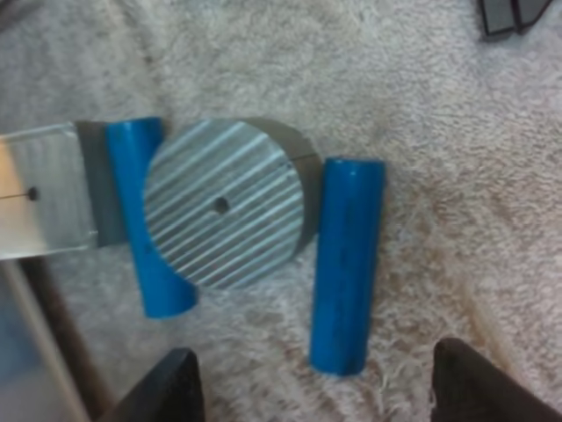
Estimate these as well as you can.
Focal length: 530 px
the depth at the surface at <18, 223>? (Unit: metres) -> 0.171 metres.
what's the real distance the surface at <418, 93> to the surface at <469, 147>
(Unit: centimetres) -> 2.1 centimetres.
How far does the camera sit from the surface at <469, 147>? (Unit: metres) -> 0.156 metres.
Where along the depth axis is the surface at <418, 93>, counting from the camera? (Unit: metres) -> 0.157 metres.
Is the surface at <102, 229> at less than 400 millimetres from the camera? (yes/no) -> Yes.
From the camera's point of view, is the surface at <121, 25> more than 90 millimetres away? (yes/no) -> Yes.
